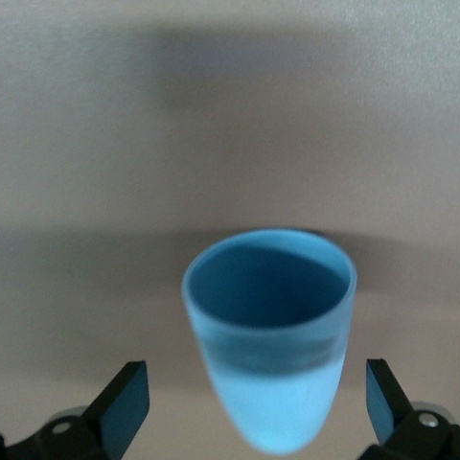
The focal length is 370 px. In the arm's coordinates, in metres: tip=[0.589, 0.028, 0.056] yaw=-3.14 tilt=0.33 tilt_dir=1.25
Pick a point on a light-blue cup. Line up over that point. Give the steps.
Light-blue cup: at (267, 294)
Going straight down, the gripper lands at: (257, 366)
Gap right in the image ≈ -0.002 m
Gap up in the image ≈ 0.001 m
Image right, in the arm's axes = (cos(yaw), sin(yaw)) = (cos(-3.14), sin(-3.14)) = (-1.000, -0.002)
Image up, in the arm's axes = (-sin(yaw), cos(yaw)) = (0.002, -1.000)
Move = gap right × image right + gap up × image up = -0.002 × (-1.000, -0.002) + 0.001 × (0.002, -1.000) = (0.002, -0.001) m
Target = tip + move = (0.589, 0.028) + (0.002, -0.001) = (0.591, 0.027) m
Length of the move = √(0.002² + (-0.001)²) = 0.002 m
Lined up before the move (within 0.02 m)? 0.002 < 0.02, so yes
